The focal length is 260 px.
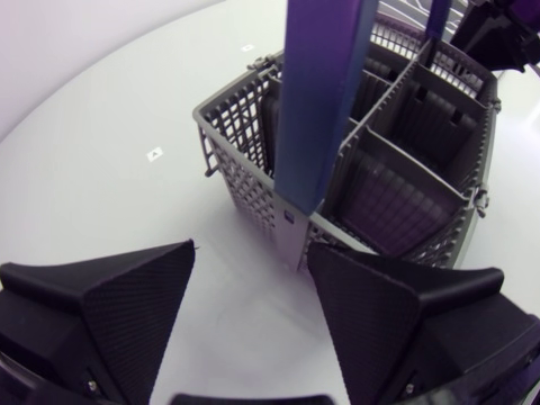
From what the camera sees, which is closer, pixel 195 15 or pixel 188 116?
pixel 188 116

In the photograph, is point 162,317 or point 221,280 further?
point 221,280

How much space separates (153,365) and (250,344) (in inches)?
5.00

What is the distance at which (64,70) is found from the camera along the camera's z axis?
0.365m

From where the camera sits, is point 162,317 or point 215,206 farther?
point 215,206

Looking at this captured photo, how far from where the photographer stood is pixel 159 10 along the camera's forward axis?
0.417m

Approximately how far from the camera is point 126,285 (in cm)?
5.5

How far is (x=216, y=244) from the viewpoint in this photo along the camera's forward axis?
21.7cm

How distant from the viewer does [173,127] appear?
283 mm

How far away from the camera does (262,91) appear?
0.173m

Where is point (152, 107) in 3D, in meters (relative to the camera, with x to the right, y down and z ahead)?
(-0.159, -0.128, 0.304)

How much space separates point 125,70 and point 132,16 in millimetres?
174

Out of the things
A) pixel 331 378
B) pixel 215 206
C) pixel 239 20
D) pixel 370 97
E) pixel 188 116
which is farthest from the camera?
pixel 239 20

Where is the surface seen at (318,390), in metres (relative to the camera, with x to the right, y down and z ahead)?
(0.041, 0.148, 0.158)

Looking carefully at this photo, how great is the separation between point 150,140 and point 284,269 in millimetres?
214

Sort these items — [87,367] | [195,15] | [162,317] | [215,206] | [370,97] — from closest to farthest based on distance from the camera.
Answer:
[87,367] < [162,317] < [370,97] < [215,206] < [195,15]

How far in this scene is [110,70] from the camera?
369 mm

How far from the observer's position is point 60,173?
0.264 metres

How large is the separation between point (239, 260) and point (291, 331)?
0.242 feet

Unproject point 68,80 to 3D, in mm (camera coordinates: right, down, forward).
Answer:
(-449, -267, 387)

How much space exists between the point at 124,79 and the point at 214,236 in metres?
0.336

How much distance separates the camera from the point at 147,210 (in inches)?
9.22

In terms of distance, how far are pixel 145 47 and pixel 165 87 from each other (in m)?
0.181
